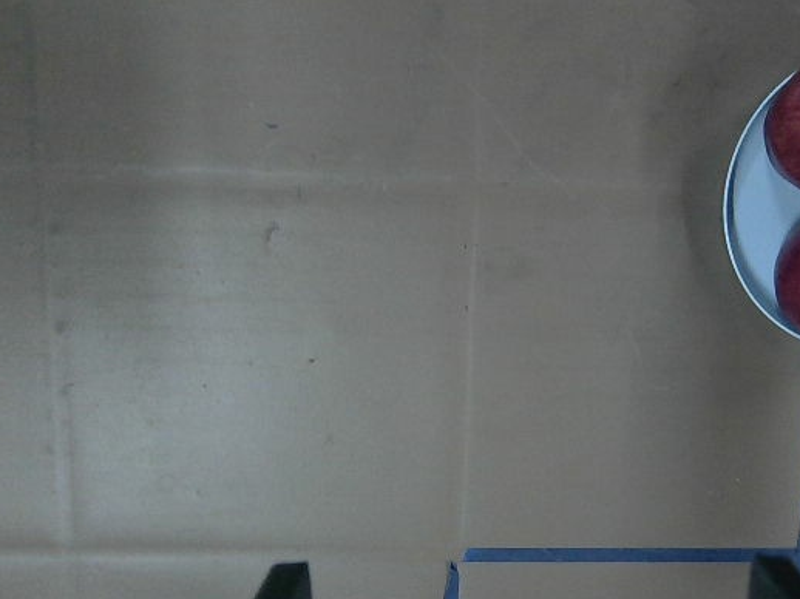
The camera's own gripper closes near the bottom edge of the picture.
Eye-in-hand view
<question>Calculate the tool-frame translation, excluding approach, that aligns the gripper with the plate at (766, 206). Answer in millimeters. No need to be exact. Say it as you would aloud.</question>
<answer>One hundred sixty-six millimetres right; ninety-five millimetres up.</answer>
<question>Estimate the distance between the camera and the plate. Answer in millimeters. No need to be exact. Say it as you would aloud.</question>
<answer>Four hundred thirty-seven millimetres.</answer>
